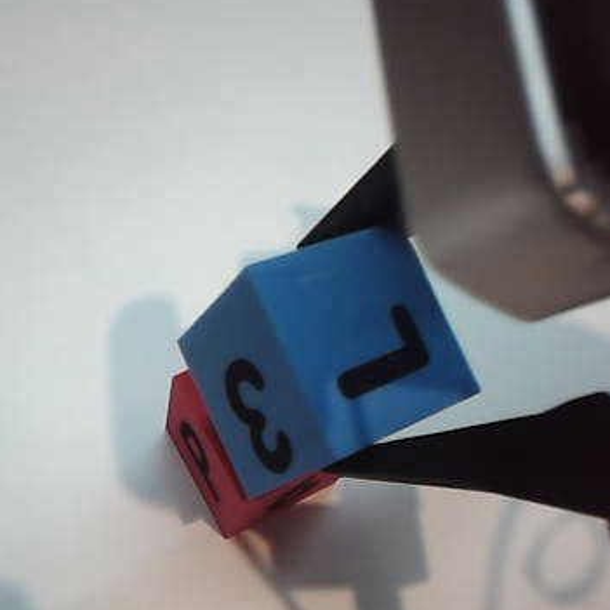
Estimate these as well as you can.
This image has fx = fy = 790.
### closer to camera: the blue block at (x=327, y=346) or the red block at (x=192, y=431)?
the blue block

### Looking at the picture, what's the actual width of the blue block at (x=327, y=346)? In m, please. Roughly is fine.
0.07 m

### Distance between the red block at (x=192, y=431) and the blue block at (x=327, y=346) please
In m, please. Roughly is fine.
0.10 m

